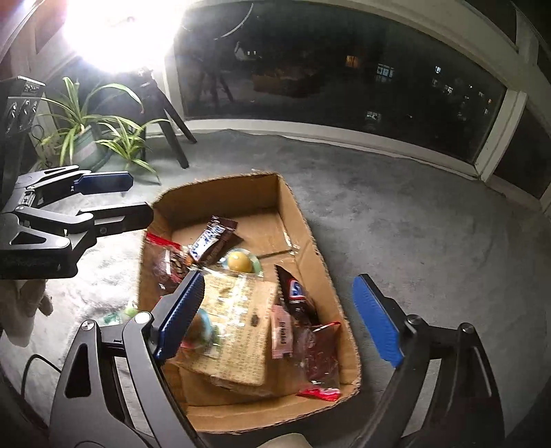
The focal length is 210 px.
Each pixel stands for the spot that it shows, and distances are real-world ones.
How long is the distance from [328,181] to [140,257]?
30.3cm

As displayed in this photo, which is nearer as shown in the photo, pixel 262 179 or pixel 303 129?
pixel 262 179

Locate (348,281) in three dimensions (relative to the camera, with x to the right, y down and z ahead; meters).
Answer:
(0.087, 0.076, 0.238)

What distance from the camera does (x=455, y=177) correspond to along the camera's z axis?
1.311 feet

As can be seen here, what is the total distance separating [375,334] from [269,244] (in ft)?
0.636

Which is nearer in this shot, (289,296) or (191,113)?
(289,296)

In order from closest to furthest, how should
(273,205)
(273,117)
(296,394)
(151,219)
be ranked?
(151,219), (296,394), (273,205), (273,117)

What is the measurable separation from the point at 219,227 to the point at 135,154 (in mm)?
244

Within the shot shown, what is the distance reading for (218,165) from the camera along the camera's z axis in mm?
375

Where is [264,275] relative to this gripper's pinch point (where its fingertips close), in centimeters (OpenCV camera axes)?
(-1.4, 2.9, 11.0)

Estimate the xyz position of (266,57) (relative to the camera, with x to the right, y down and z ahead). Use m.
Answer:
(-0.020, -0.329, 0.343)

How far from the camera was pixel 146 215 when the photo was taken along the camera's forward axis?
0.121m

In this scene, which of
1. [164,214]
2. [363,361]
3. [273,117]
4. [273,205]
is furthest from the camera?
[273,117]

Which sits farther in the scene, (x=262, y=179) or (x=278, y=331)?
(x=262, y=179)

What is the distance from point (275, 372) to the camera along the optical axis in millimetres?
153

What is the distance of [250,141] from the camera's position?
0.427 m

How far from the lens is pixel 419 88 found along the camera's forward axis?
326mm

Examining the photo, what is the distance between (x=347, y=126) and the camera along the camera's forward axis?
44.5 cm

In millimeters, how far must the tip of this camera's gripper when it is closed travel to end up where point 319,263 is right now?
70

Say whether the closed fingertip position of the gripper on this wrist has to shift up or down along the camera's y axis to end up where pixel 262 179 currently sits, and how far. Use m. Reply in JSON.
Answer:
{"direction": "up", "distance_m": 0.086}

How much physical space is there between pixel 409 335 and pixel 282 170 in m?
0.336

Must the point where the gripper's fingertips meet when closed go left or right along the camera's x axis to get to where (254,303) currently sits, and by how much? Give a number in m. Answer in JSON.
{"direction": "left", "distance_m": 0.021}

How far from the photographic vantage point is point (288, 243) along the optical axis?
0.868 feet

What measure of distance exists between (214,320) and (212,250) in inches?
3.47

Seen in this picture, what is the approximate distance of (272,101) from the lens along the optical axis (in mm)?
424

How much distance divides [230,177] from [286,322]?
17.8cm

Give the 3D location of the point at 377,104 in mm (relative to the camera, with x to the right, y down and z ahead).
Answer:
(227, -253, 387)
